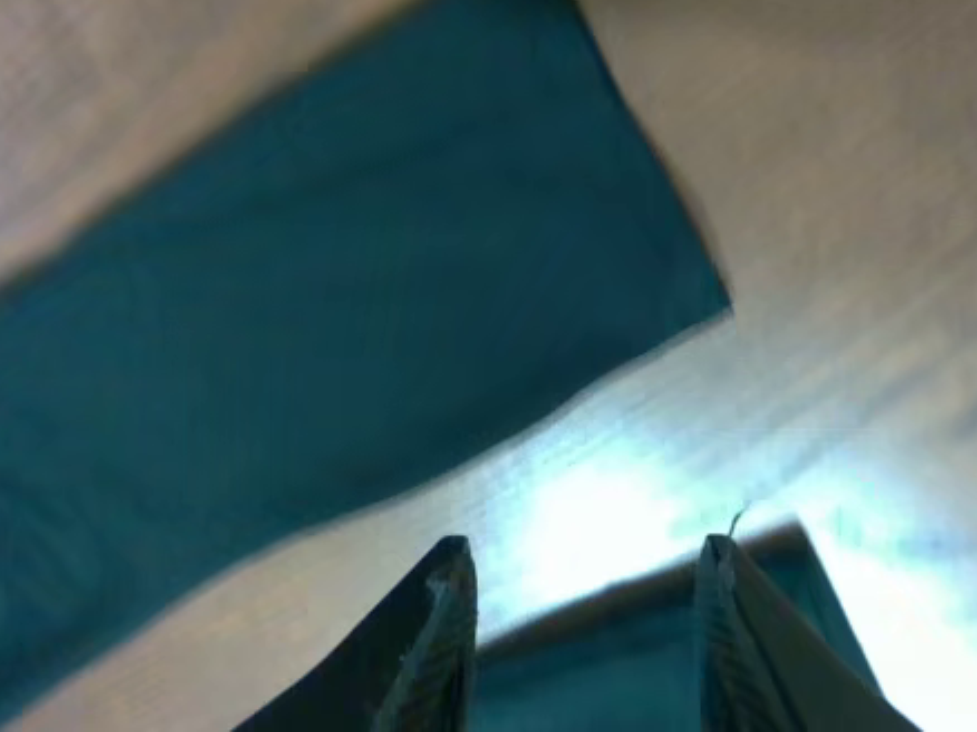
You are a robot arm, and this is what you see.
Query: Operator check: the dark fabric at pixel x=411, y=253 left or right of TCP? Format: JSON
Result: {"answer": "left"}
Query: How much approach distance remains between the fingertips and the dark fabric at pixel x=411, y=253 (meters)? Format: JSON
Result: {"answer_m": 0.152}
